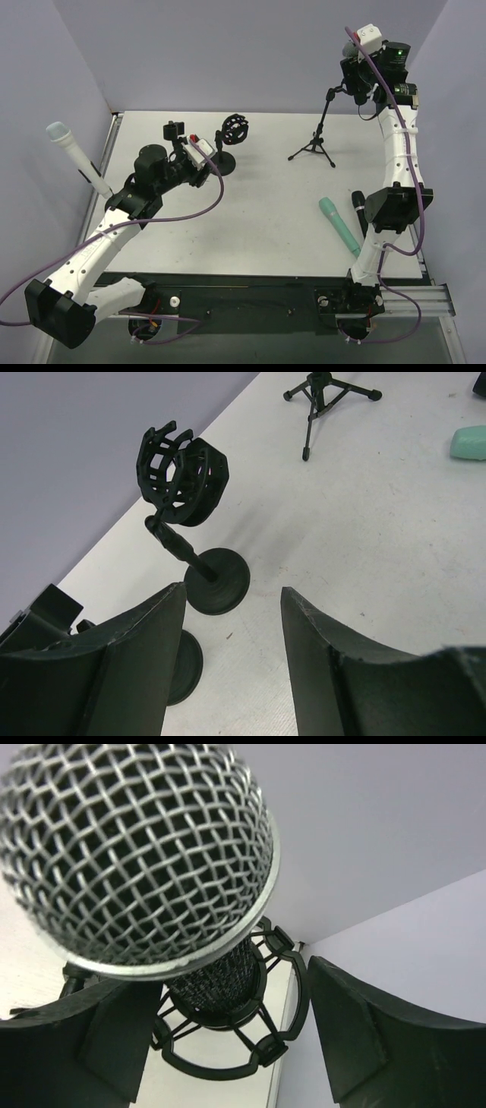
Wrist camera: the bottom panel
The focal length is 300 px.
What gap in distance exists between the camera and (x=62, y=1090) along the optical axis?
2.69 inches

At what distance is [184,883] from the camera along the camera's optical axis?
6.2cm

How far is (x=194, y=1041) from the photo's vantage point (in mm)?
475

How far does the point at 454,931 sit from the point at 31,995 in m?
0.558

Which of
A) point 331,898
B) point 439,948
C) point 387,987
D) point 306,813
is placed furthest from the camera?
point 331,898

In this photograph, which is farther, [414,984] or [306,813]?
[414,984]

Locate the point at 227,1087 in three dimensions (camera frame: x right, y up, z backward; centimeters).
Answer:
(-2.2, -25.9, -47.1)

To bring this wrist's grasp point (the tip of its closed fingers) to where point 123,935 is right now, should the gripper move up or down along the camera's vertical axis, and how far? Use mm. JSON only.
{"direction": "up", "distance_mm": 17}

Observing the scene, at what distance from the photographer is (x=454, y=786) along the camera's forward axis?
0.260 meters

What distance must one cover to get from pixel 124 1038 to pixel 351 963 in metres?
0.462

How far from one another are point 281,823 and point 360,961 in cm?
26.8

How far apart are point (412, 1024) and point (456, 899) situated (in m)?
0.384

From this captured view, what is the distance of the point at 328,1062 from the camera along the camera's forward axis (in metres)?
0.117

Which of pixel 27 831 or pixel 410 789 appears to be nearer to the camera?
pixel 27 831

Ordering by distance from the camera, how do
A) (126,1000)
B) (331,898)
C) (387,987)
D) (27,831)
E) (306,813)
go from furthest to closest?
(331,898) > (387,987) > (306,813) > (126,1000) > (27,831)

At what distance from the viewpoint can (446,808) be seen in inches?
11.07

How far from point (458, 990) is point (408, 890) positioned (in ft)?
0.469

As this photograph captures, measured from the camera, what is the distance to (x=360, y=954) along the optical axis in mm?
490

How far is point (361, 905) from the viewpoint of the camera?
1.524 feet

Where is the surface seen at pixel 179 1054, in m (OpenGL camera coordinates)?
(-0.096, -0.199, -0.460)

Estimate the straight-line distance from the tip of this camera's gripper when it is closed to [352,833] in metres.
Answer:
0.256

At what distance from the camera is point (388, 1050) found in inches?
2.79

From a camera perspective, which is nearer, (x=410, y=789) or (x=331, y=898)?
(x=410, y=789)

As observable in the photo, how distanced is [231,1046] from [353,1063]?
43.7cm

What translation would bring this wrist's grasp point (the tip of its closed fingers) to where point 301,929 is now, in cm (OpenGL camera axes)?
(12.0, 0.9, -43.7)

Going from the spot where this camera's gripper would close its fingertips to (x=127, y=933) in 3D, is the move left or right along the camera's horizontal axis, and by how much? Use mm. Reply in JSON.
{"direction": "left", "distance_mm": 21}

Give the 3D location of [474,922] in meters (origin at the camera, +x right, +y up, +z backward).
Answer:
(0.268, 0.004, -0.339)
